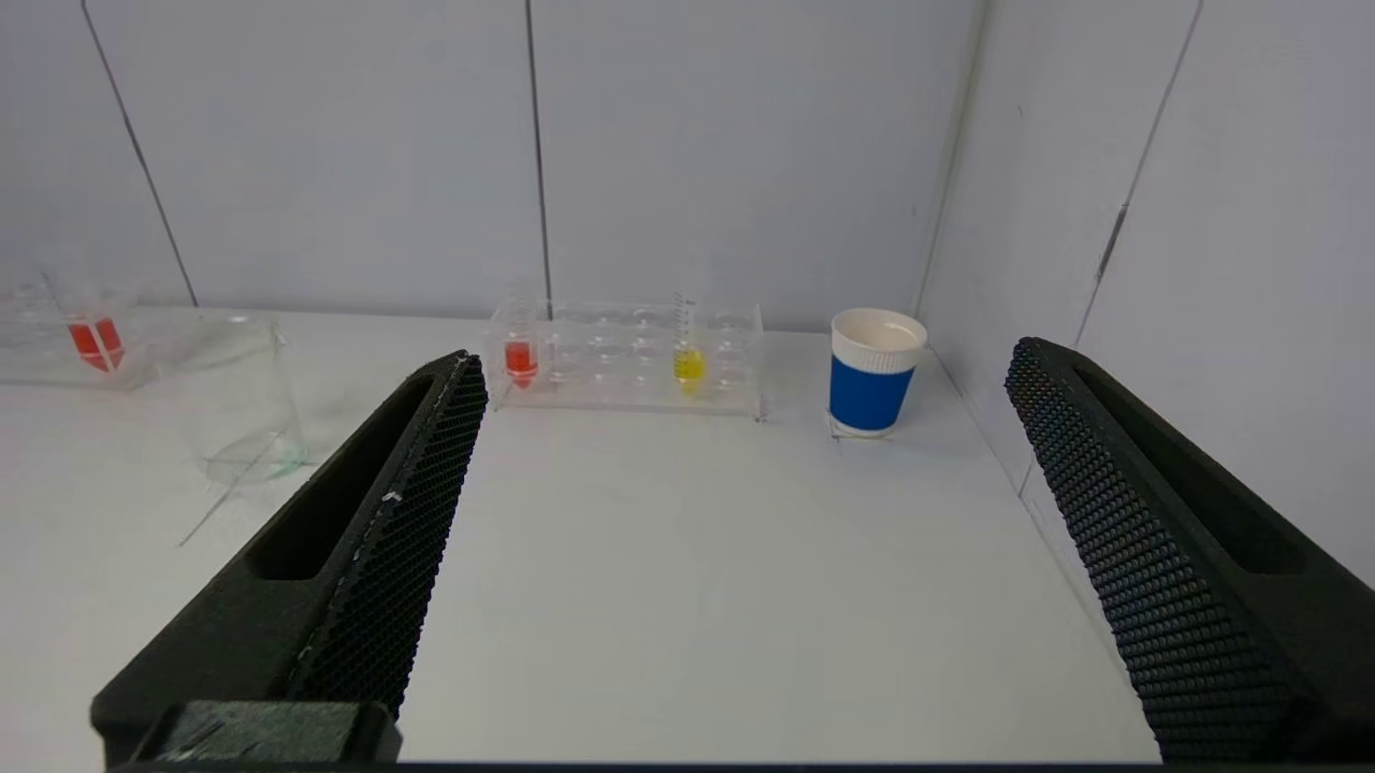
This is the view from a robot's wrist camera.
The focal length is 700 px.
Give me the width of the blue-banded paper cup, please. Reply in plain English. From the image, the width of the blue-banded paper cup is estimated at 6.4 cm.
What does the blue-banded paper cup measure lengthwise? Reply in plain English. Along its longest axis, the blue-banded paper cup measures 10.9 cm.
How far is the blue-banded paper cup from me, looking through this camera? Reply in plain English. Relative to the camera, the blue-banded paper cup sits at a depth of 58.9 cm.
